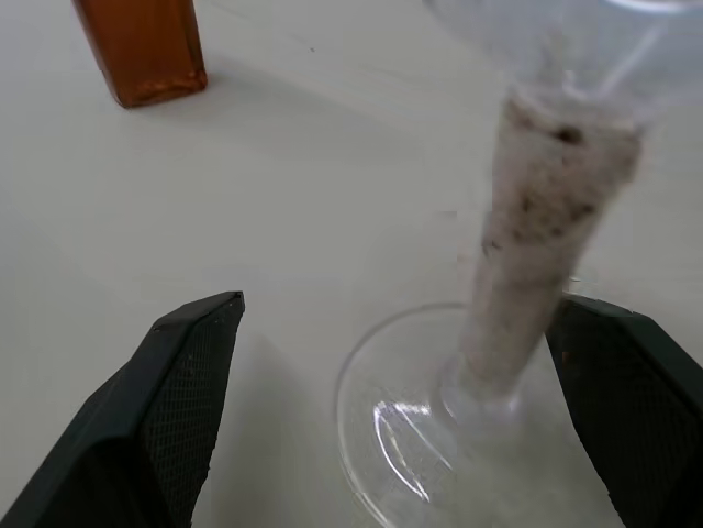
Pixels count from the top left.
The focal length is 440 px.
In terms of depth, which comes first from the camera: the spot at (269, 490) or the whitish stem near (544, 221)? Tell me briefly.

It looks like the whitish stem near (544, 221) is nearer.

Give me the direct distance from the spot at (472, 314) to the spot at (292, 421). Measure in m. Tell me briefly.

My estimate is 0.055 m.

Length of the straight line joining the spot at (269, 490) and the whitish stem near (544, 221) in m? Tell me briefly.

Roughly 0.080 m.

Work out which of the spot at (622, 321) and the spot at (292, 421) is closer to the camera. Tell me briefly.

Looks like the spot at (622, 321).

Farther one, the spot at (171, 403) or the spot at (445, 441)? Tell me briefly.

The spot at (445, 441), by depth.

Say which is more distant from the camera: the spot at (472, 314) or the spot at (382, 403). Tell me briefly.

The spot at (382, 403) is the more distant one.

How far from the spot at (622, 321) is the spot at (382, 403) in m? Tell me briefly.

Just about 0.061 m.

